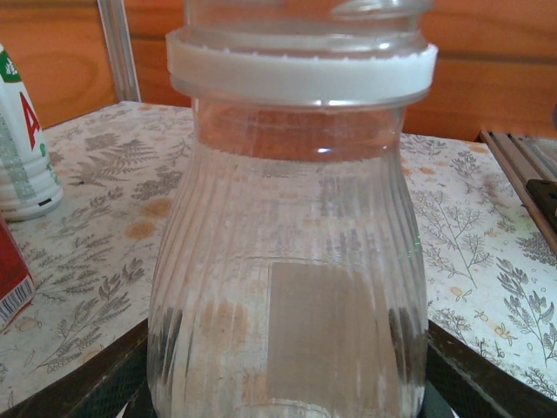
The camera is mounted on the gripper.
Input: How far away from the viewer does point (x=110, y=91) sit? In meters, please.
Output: 0.74m.
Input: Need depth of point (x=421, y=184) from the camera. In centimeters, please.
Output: 43cm.
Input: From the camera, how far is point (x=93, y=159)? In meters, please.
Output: 0.46m.
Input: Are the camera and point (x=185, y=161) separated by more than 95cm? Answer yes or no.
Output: No.
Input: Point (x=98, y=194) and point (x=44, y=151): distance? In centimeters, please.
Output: 7cm.
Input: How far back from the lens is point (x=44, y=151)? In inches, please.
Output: 13in.
